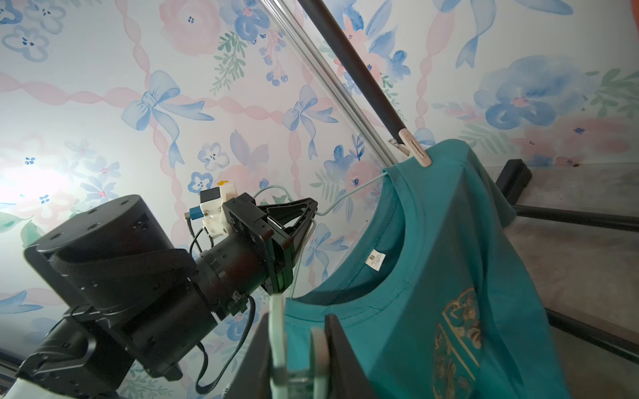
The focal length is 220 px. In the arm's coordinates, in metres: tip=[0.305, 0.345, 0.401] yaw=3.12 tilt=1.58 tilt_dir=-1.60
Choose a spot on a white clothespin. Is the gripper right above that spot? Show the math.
White clothespin: pixel (411, 148)
Spot straight below the gripper: (307, 327)
Offset right in the picture ≈ 0.112 m
Offset up in the picture ≈ 0.231 m
Picture right, in the arm's axes = (cos(yaw), sin(yaw)) = (cos(3.12), sin(3.12)) = (-1.000, 0.022)
Picture up, in the arm's axes = (-sin(yaw), cos(yaw)) = (-0.022, -1.000)
Move = offset right * picture right + offset up * picture up = 0.112 * (-1.000, 0.022) + 0.231 * (-0.022, -1.000) = (-0.117, -0.229) m
Goal = tip + move = (0.305, 0.345) + (-0.117, -0.229) = (0.188, 0.116) m
Distance to move = sqrt((-0.117)^2 + (-0.229)^2) = 0.257 m
Lined up (within 0.02 m)? 0.257 >= 0.02, so no
